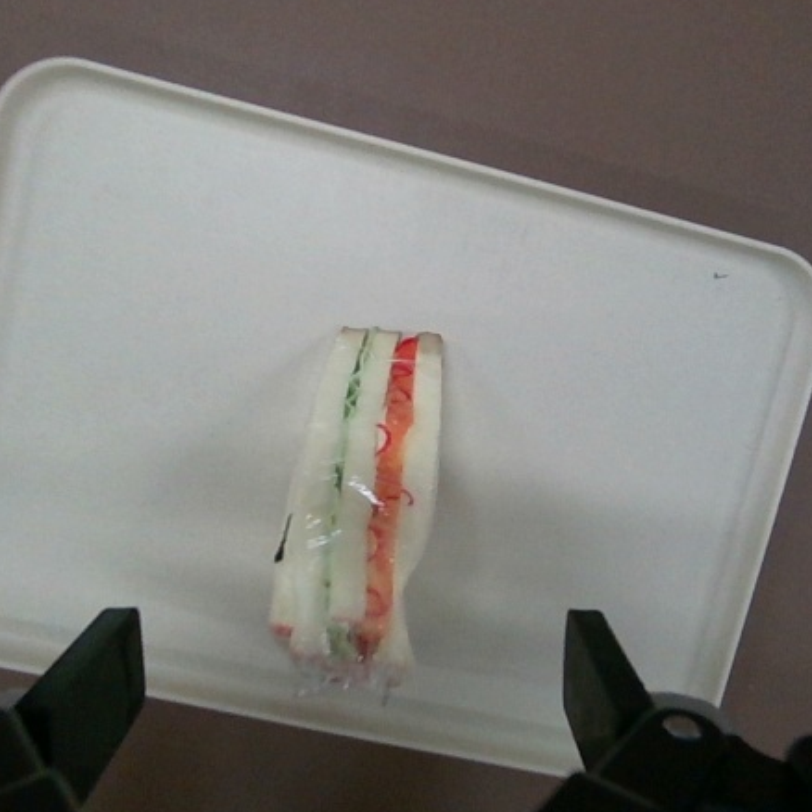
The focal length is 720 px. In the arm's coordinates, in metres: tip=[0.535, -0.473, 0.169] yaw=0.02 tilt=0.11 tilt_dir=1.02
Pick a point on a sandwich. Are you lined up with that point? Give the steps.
Sandwich: pixel (360, 501)
Spot straight below the gripper: (361, 524)
Offset right in the image ≈ -0.001 m
Offset up in the image ≈ 0.006 m
Image right, in the arm's axes = (cos(yaw), sin(yaw)) = (cos(0.02), sin(0.02)) = (1.000, 0.020)
Image up, in the arm's axes = (-sin(yaw), cos(yaw)) = (-0.020, 1.000)
Move = offset right × image right + offset up × image up = -0.001 × (1.000, 0.020) + 0.006 × (-0.020, 1.000) = (-0.001, 0.006) m
Goal = tip + move = (0.535, -0.473) + (-0.001, 0.006) = (0.534, -0.467) m
Length of the move = √((-0.001)² + 0.006²) = 0.006 m
Lined up (within 0.02 m)? 0.006 < 0.02, so yes
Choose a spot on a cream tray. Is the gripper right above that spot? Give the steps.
Cream tray: pixel (110, 308)
Spot straight below the gripper: (361, 524)
Offset right in the image ≈ -0.109 m
Offset up in the image ≈ 0.078 m
Image right, in the arm's axes = (cos(yaw), sin(yaw)) = (cos(0.02), sin(0.02)) = (1.000, 0.020)
Image up, in the arm's axes = (-sin(yaw), cos(yaw)) = (-0.020, 1.000)
Move = offset right × image right + offset up × image up = -0.109 × (1.000, 0.020) + 0.078 × (-0.020, 1.000) = (-0.111, 0.076) m
Goal = tip + move = (0.535, -0.473) + (-0.111, 0.076) = (0.424, -0.397) m
Length of the move = √((-0.111)² + 0.076²) = 0.135 m
Lined up (within 0.02 m)? 0.135 ≥ 0.02, so no
